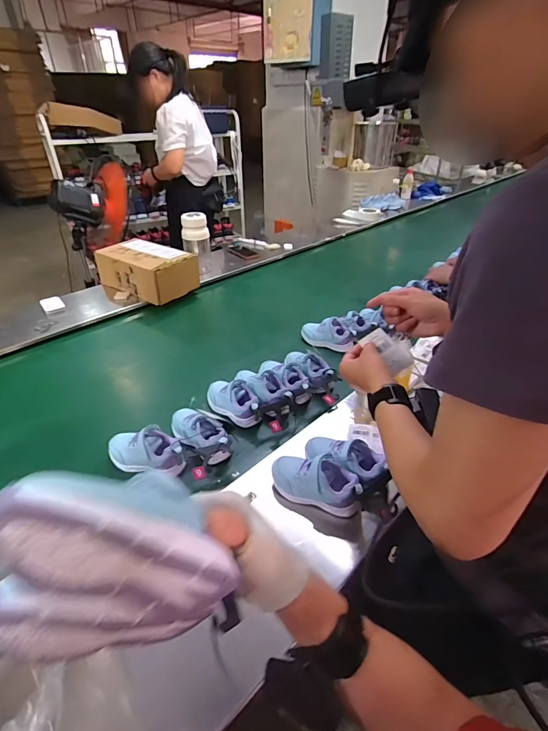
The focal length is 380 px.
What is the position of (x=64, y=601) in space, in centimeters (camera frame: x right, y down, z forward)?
(-12.3, 13.8, 22.0)

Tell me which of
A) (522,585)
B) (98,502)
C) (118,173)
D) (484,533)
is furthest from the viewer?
(118,173)

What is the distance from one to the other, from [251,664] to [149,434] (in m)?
0.391

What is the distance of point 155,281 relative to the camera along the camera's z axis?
3.757 ft

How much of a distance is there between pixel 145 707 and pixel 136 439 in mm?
374

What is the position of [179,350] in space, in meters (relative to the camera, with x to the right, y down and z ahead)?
(-0.264, -0.042, 1.059)

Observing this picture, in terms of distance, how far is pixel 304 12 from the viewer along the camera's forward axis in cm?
205.0

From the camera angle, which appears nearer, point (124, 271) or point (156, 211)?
point (124, 271)

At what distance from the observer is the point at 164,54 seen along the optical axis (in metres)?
1.616

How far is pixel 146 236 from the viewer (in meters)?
2.406

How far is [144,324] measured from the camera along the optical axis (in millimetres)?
1154

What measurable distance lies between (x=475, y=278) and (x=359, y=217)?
73.60 inches

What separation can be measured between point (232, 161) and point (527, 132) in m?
2.452

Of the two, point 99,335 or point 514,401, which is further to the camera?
point 99,335

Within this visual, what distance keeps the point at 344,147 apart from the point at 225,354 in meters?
1.783

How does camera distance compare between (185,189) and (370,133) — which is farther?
(370,133)

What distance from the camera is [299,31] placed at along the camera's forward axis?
83.50 inches

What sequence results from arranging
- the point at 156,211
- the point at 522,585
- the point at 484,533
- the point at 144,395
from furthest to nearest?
the point at 156,211 > the point at 144,395 > the point at 522,585 > the point at 484,533

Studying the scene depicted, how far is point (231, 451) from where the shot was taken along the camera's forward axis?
27.22 inches

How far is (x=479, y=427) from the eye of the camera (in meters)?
0.273

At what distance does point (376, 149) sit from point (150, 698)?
2.430 metres

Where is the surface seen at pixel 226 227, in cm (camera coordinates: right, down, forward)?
(-33.3, -96.4, 264.9)

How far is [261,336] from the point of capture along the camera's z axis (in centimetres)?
112.1
